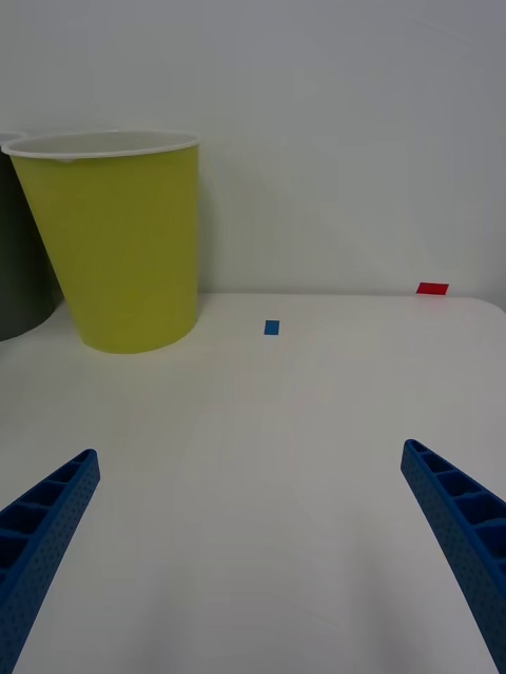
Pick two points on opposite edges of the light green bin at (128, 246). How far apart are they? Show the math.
Actual size ≈ 26.5 cm
Edge pixels: (99, 132), (99, 350)
Size in the image = 350 - 132 = 218 px
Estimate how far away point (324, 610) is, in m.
0.252
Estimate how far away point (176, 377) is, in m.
0.457
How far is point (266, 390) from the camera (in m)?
0.432
